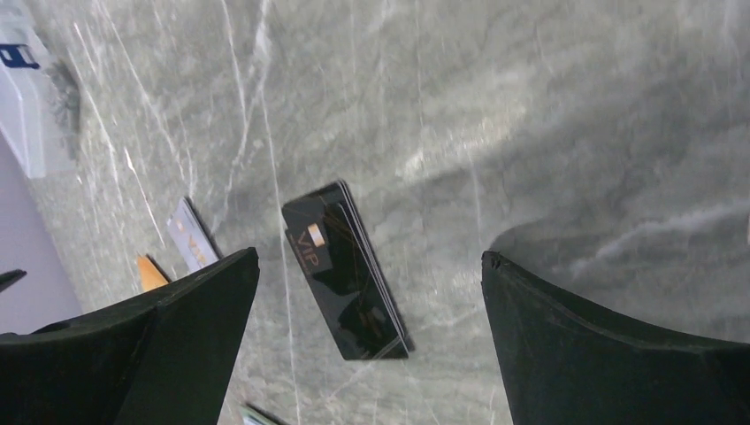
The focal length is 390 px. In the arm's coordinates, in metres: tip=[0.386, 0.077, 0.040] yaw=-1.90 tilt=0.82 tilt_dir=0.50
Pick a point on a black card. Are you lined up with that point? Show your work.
Black card: pixel (355, 303)
Where the gripper would land if lowered vertically: (412, 233)
Error right in the image ≈ -0.035 m
Error up in the image ≈ -0.050 m
Image right, in the arm's axes = (cos(yaw), sin(yaw)) = (cos(-1.90), sin(-1.90)) = (-0.323, -0.946)
Image up, in the arm's axes = (-sin(yaw), cos(yaw)) = (0.946, -0.323)
Move = error right × image right + error up × image up = -0.035 × (-0.323, -0.946) + (-0.050) × (0.946, -0.323) = (-0.036, 0.049) m
New position = tip + move = (0.386, 0.077) + (-0.036, 0.049) = (0.350, 0.126) m
Distance to move = √((-0.036)² + 0.049²) = 0.061 m
Lined up (within 0.02 m)? 0.061 ≥ 0.02, so no
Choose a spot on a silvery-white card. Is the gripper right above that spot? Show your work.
Silvery-white card: pixel (183, 226)
Where the gripper would land if lowered vertically: (412, 233)
Error right in the image ≈ -0.214 m
Error up in the image ≈ -0.049 m
Image right, in the arm's axes = (cos(yaw), sin(yaw)) = (cos(-1.90), sin(-1.90)) = (-0.323, -0.946)
Image up, in the arm's axes = (-sin(yaw), cos(yaw)) = (0.946, -0.323)
Move = error right × image right + error up × image up = -0.214 × (-0.323, -0.946) + (-0.049) × (0.946, -0.323) = (0.023, 0.218) m
New position = tip + move = (0.386, 0.077) + (0.023, 0.218) = (0.409, 0.295) m
Distance to move = √(0.023² + 0.218²) = 0.219 m
Lined up (within 0.02 m)? 0.219 ≥ 0.02, so no
